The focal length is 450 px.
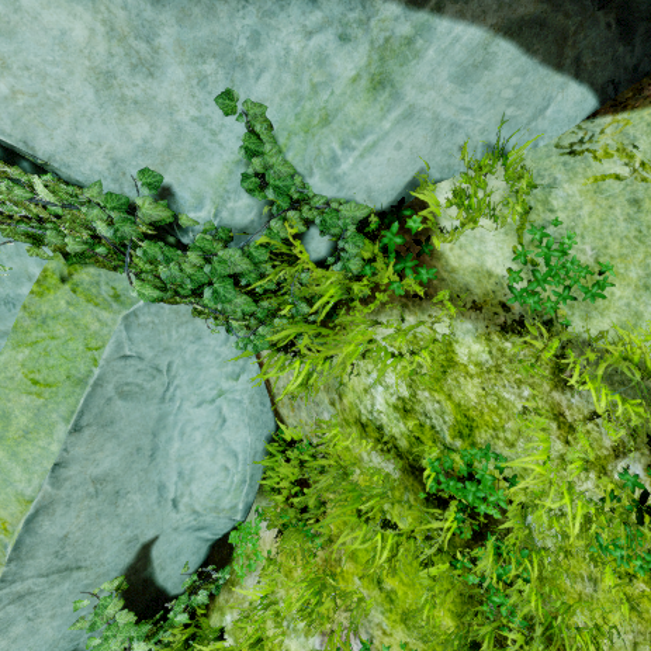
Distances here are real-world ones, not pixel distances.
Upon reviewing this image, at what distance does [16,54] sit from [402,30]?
193 centimetres

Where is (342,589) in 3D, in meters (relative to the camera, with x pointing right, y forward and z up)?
(0.16, 3.92, -2.13)

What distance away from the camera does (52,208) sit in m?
2.63

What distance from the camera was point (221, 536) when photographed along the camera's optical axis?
15.9 ft

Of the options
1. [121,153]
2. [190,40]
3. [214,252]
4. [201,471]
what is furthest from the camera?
[201,471]

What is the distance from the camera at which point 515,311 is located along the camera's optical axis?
289 centimetres

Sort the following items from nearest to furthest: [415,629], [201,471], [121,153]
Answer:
[121,153] → [415,629] → [201,471]

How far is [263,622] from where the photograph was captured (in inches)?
165

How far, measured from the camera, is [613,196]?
254 cm

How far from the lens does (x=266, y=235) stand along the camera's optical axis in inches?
112

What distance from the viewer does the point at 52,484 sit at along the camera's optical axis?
348cm

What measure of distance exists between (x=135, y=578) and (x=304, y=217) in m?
3.51

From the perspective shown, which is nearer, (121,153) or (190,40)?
(190,40)

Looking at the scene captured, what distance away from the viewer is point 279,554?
14.0 ft

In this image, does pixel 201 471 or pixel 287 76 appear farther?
pixel 201 471

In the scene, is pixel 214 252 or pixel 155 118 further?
pixel 214 252

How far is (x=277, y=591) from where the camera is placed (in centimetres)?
422

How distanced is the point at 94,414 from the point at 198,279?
144cm

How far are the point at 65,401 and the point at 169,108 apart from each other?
221 centimetres

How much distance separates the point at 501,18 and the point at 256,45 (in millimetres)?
1385

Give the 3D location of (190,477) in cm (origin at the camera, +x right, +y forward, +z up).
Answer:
(-119, 433, -133)

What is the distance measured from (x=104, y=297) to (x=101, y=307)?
0.08 metres

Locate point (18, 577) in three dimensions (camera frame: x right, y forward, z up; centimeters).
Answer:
(-208, 348, -170)
